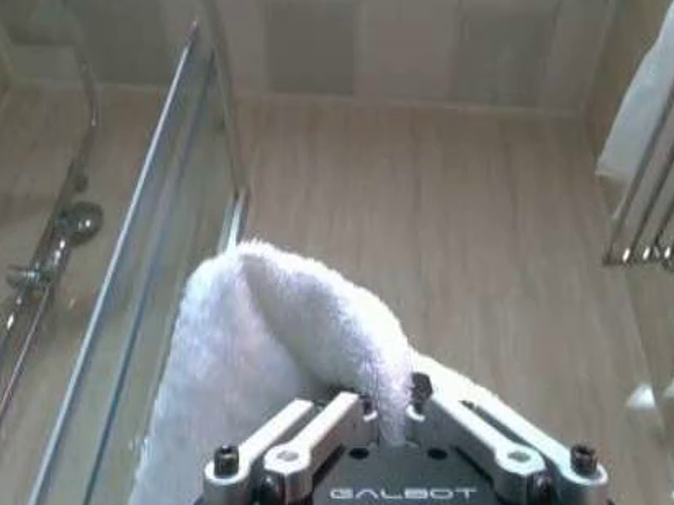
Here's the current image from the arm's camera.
Prompt: Tell me the distance from the camera to pixel (x=360, y=196).
Response: 1.5 m

Prompt: Which of the two, pixel (x=633, y=401) or pixel (x=359, y=224), is further from the camera?
Response: pixel (x=359, y=224)

Prompt: Camera distance of pixel (x=10, y=0)?
Response: 1.3 m

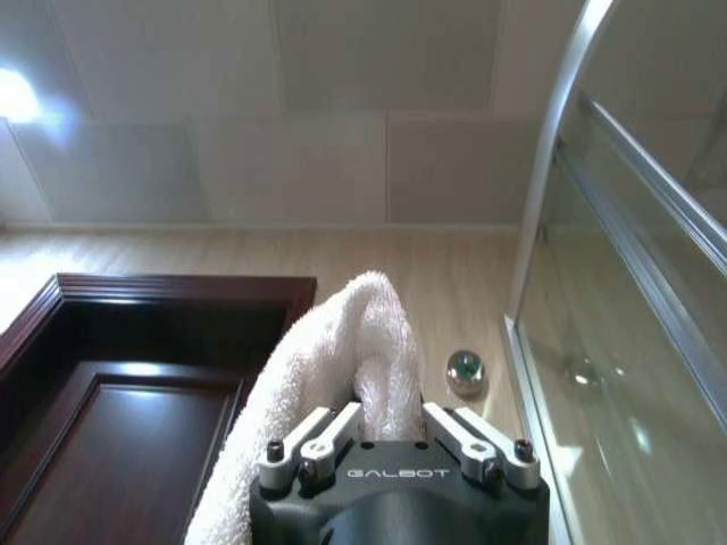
Prompt: Tell me the distance from the camera to pixel (x=593, y=148).
Response: 0.6 m

Prompt: Which of the two, pixel (x=545, y=207) or pixel (x=335, y=194), is further from the camera?
Response: pixel (x=335, y=194)

Prompt: Camera distance of pixel (x=638, y=299)?
Response: 0.5 m

